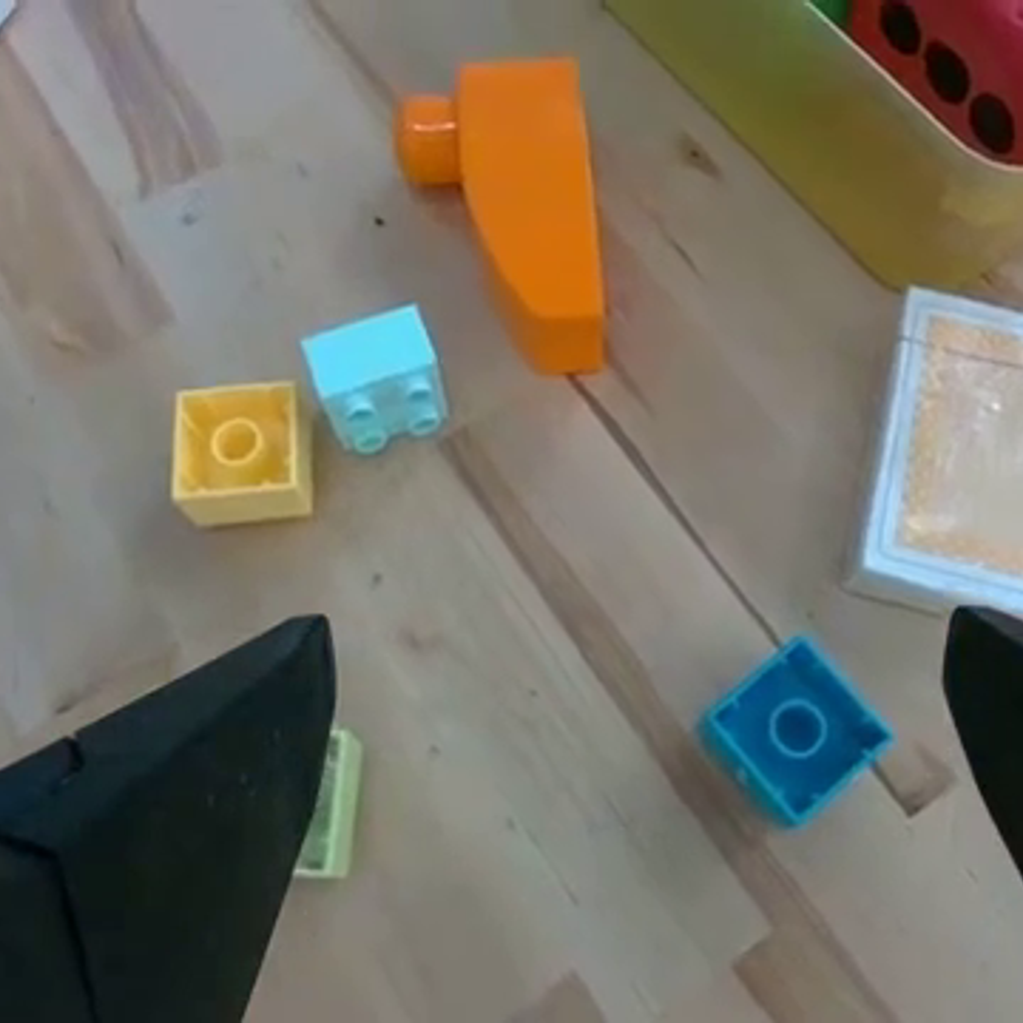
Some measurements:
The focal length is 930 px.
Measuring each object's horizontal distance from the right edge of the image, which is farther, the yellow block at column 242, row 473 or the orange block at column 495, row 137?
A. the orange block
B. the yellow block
B. the yellow block
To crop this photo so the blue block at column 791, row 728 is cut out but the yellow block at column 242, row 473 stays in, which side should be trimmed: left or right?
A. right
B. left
A. right
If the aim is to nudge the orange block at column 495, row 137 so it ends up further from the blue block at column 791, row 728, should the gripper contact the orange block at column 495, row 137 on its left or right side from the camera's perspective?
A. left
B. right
B. right
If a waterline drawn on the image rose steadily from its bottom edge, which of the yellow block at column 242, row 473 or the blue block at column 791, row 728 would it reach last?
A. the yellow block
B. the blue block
A. the yellow block
